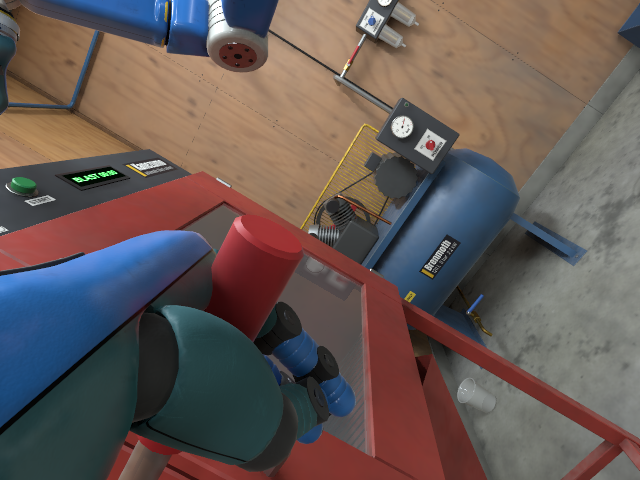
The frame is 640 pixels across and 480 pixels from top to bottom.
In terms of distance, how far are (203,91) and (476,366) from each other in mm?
2002

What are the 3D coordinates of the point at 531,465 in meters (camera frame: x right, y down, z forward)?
(0.695, 0.741, 1.261)

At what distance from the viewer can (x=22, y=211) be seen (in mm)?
427

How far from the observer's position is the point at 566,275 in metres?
1.59

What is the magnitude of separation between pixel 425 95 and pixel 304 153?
71.5cm

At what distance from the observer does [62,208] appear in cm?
47.1

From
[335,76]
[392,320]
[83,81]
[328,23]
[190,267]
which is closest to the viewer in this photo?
[190,267]

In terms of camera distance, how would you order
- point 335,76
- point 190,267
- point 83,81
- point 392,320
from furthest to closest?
point 83,81 > point 335,76 > point 392,320 > point 190,267

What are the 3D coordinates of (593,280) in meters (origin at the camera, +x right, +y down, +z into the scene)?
(1.029, 0.152, 1.444)

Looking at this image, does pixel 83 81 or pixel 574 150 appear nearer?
pixel 574 150

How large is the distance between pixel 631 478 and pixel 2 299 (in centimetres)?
139.0

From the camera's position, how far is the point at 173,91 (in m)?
2.14

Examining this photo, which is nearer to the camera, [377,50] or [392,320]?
[392,320]

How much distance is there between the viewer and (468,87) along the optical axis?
1995 mm

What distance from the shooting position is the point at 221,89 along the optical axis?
2.11 metres

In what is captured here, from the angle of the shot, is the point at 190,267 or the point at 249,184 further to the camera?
the point at 249,184

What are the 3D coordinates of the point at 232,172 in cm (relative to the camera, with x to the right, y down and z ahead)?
(-51.1, -39.4, 224.1)

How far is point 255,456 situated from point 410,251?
1.62 metres

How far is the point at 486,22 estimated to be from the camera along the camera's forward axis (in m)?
1.90

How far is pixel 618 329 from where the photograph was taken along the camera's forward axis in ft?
4.07

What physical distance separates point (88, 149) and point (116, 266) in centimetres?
218.2

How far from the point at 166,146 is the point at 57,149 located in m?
0.59

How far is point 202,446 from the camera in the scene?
0.09m
